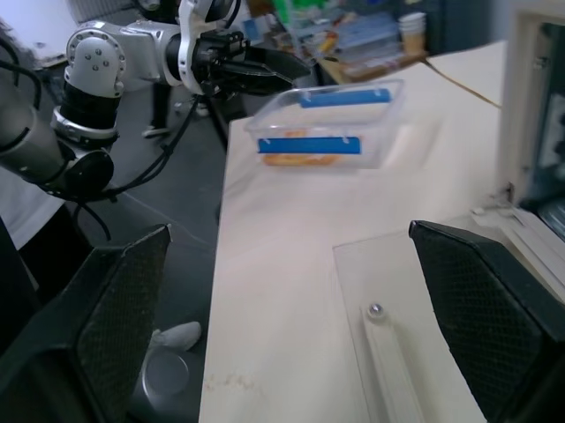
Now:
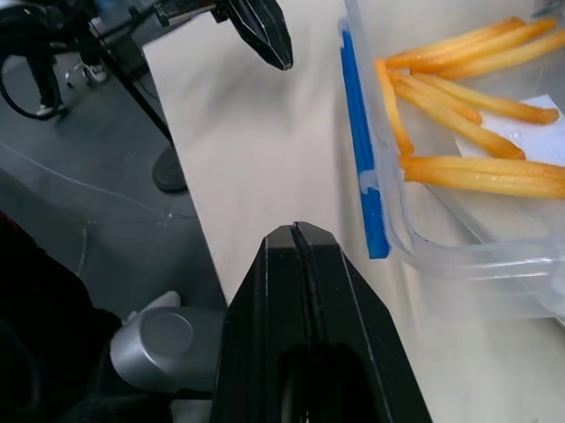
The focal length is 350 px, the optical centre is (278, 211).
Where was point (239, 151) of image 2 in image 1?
[259, 246]
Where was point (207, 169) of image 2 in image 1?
[232, 251]
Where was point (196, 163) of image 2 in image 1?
[227, 243]
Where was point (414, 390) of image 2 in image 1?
on the gripper
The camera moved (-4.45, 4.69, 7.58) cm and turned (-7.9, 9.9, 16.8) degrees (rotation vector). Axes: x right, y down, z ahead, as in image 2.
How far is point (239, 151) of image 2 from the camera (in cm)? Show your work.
Same point in image 1: (259, 246)
Lens distortion: small
Corrected for the turn = (259, 246) rotated by (7.9, -9.9, -16.8) degrees = (202, 211)
Shift in y = 211 - 151 = 60 px
Pixels from centre = 211 - 211 = 0 px
Depth = (focal length · move down - pixels from centre · move ahead) / shift = (350 · 4.69 - 0 · 7.58) / 60 = (1641.5 - 0) / 60 = 1641.5 / 60 = 27.4 cm
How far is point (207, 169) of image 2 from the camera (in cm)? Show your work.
Same point in image 1: (232, 251)
Lens distortion: small
Corrected for the turn = (232, 251) rotated by (7.9, -9.9, -16.8) degrees = (177, 225)
Shift in y = 225 - 169 = 56 px
Pixels from centre = 225 - 211 = 14 px
Depth = (focal length · move down - pixels from centre · move ahead) / shift = (350 · 4.69 - 14 · 7.58) / 56 = (1641.5 - 106.12) / 56 = 1535.38 / 56 = 27.4 cm
